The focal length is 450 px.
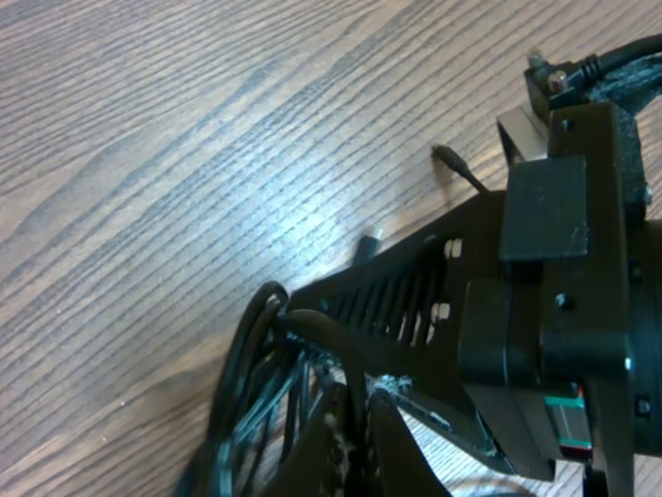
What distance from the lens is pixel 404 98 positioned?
28.8 cm

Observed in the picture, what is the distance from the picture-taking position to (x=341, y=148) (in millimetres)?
278

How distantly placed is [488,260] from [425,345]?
2.7 cm

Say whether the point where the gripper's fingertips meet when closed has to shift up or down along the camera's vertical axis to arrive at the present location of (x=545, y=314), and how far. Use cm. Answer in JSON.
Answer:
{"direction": "up", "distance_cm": 2.3}

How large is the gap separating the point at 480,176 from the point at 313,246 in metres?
0.121

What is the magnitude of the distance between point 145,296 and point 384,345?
0.568 ft

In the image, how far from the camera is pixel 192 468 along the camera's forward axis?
246 mm

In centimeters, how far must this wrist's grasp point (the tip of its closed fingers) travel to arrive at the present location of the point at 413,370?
2.0

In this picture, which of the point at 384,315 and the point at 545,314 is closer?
the point at 545,314

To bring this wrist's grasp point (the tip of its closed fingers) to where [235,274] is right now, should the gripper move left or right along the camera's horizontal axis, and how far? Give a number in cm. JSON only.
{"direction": "left", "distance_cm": 6.0}

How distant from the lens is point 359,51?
0.287 m

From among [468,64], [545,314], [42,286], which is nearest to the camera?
[545,314]

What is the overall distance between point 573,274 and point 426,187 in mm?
219

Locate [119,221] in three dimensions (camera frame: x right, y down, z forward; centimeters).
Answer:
(-11.5, -1.5, 25.4)

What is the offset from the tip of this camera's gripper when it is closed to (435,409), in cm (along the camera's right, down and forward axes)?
(2.0, 0.6, 1.5)

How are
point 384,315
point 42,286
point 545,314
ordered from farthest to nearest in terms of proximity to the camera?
point 42,286
point 384,315
point 545,314

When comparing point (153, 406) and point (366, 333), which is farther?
point (153, 406)

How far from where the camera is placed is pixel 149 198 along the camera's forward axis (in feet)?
0.846

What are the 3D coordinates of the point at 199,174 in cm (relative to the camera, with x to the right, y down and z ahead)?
(-7.5, -4.2, 26.3)

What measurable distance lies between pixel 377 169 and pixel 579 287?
0.718ft

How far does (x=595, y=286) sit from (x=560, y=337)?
10 mm

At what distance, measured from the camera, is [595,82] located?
13.5cm

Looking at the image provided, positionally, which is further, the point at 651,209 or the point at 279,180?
the point at 651,209

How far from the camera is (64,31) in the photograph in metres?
0.260

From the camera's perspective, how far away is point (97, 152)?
10.08 inches

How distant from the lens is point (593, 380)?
6.7 cm

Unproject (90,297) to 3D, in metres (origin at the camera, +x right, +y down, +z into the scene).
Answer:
(-0.127, 0.026, 0.248)
